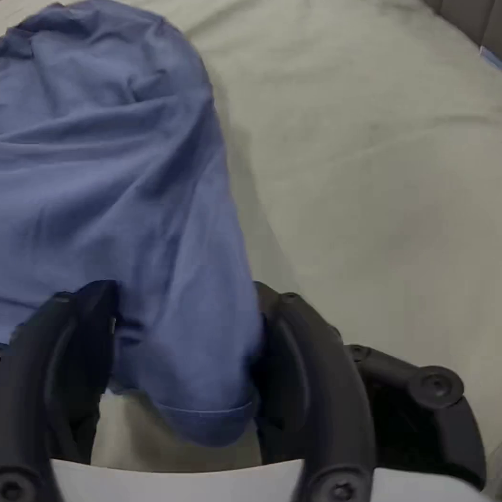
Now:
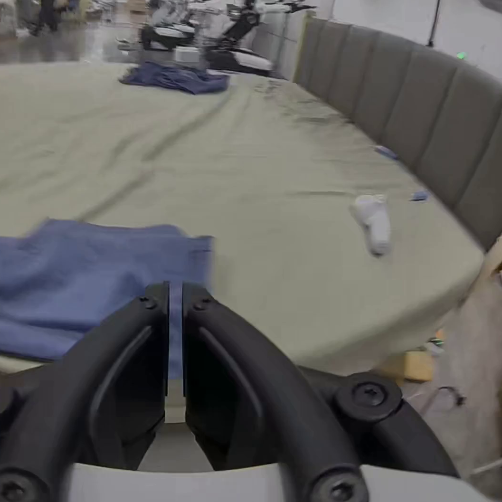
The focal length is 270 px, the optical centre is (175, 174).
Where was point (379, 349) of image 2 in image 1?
out of view
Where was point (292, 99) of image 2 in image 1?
out of view
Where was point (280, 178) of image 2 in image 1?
[407, 87]
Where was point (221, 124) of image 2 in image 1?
[278, 4]
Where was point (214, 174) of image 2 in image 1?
[296, 80]
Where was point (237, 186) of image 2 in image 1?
[346, 104]
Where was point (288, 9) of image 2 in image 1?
out of view
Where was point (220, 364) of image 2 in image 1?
on the gripper
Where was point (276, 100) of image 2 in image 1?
out of view
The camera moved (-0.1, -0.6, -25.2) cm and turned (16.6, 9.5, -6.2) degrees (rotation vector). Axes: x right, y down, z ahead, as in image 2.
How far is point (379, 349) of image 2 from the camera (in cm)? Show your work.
In image 1: out of view, so can't triangulate
Depth: about 26.2 cm
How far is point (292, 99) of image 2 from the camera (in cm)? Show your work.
In image 1: out of view, so can't triangulate
Depth: about 97.5 cm
